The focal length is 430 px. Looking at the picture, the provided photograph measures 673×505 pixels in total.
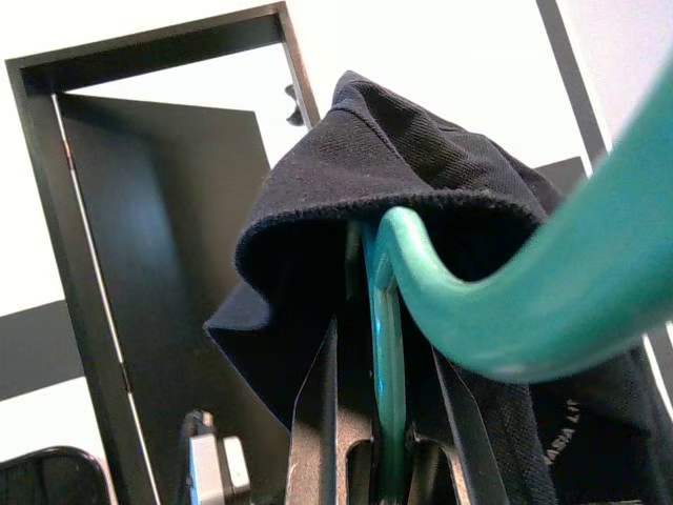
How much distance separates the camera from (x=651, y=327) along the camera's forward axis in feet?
0.169

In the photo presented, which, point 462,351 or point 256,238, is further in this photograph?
point 256,238

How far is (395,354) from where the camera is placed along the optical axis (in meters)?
0.068

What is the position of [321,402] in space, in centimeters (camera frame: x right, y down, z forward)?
(-0.2, 2.4, 6.5)

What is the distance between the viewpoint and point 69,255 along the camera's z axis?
0.995 m

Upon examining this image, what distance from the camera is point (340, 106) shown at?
0.110m

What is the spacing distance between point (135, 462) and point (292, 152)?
118.7cm

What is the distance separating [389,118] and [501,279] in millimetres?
78

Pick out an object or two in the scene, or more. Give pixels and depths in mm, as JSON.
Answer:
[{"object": "hook", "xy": [526, 306], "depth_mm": 55}]

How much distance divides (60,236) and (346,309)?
1106mm

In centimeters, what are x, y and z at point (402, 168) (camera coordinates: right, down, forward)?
(1.4, -1.6, 9.2)

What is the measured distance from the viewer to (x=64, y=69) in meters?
1.005

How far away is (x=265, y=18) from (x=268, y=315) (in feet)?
3.676

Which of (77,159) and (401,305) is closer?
(401,305)

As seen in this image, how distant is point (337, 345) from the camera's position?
74 millimetres

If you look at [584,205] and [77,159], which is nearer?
[584,205]

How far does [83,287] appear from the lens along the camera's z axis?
1.008m

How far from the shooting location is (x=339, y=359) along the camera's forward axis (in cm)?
7.3
